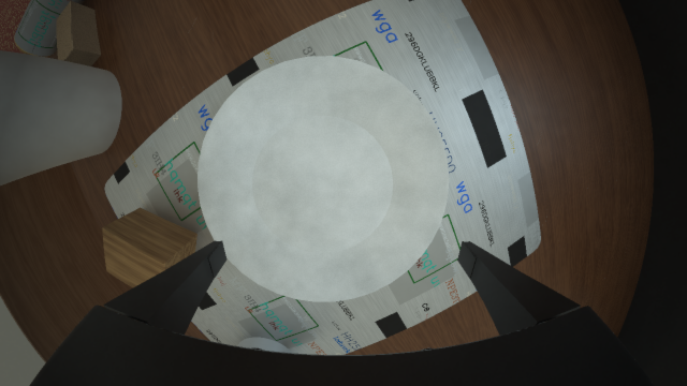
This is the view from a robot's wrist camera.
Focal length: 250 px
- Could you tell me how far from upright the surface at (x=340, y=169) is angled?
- around 90 degrees
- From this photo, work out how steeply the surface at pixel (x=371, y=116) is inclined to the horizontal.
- around 22 degrees
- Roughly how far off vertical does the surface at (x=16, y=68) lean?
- around 2 degrees
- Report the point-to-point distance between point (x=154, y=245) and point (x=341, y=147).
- around 16.5 cm
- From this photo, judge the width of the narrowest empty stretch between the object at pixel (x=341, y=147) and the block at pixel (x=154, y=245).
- around 2.4 cm
